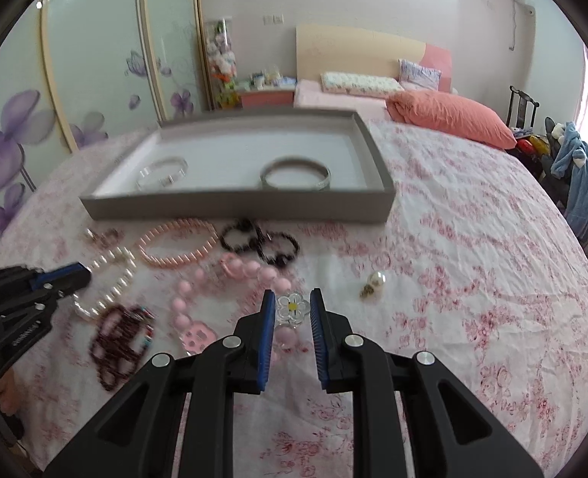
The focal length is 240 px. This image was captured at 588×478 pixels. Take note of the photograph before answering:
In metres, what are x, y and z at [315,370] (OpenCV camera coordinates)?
(0.012, 0.073, 0.115)

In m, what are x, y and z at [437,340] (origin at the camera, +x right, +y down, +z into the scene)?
(0.091, 0.065, 0.119)

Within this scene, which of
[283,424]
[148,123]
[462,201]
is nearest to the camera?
[283,424]

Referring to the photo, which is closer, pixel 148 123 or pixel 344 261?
pixel 344 261

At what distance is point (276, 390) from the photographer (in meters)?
0.108

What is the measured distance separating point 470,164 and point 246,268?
0.350 metres

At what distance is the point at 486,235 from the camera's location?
0.579ft

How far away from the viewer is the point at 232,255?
16.9 centimetres

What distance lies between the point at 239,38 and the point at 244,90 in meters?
0.606

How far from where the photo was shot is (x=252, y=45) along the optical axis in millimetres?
1575

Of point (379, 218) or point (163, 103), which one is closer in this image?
point (379, 218)

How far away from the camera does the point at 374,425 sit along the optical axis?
0.137 feet

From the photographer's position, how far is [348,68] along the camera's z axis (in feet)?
5.399

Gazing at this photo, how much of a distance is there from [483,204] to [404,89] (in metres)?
1.793

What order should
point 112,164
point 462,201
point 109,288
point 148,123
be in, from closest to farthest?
1. point 109,288
2. point 462,201
3. point 112,164
4. point 148,123

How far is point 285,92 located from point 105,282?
1.916m

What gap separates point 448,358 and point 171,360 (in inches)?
5.87

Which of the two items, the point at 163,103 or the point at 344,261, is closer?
the point at 344,261

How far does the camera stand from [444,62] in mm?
1388

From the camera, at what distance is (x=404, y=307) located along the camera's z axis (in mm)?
138

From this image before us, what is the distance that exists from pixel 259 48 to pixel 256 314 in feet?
7.665

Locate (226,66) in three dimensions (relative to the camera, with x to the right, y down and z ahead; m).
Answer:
(-0.585, -1.501, 1.583)

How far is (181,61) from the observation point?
132.2 cm
